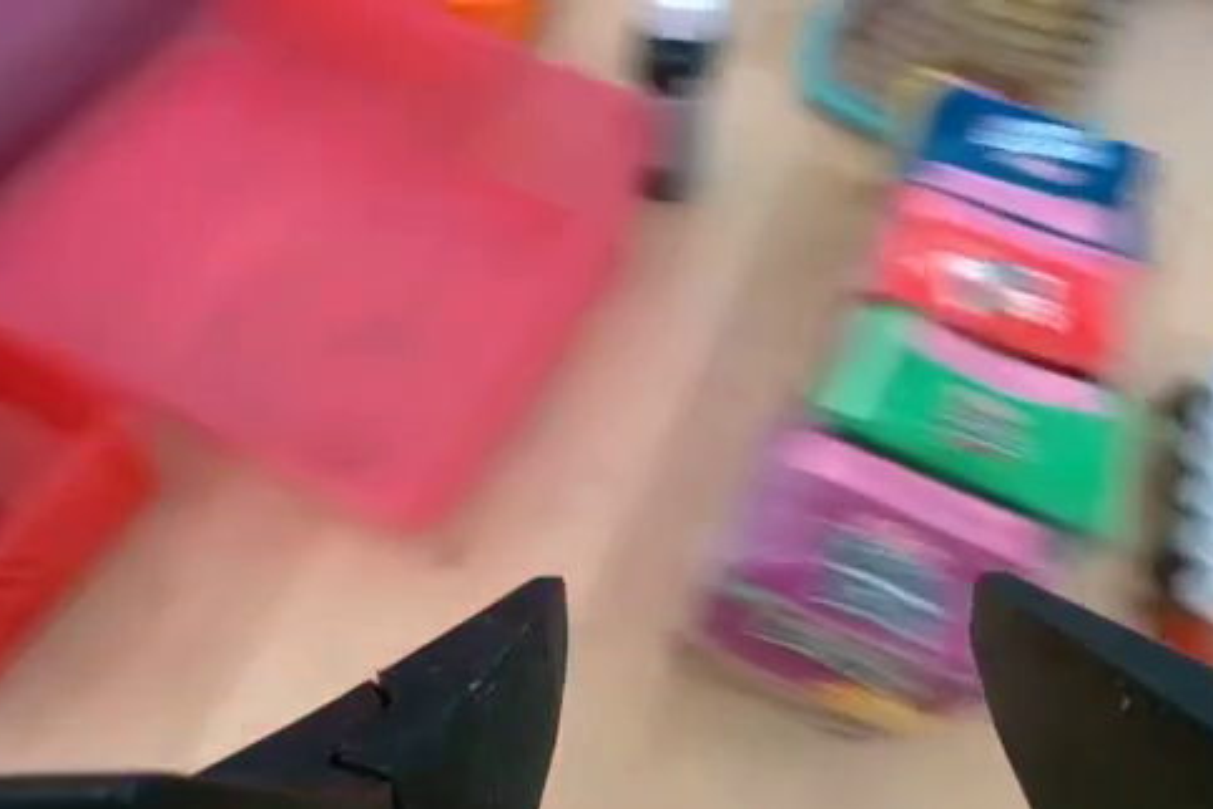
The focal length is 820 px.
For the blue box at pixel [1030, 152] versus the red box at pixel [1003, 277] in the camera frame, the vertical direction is up.
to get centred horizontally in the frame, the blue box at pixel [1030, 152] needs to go left.
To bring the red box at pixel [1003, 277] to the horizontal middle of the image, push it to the left.
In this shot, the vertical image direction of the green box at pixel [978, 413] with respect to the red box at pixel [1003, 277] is down.
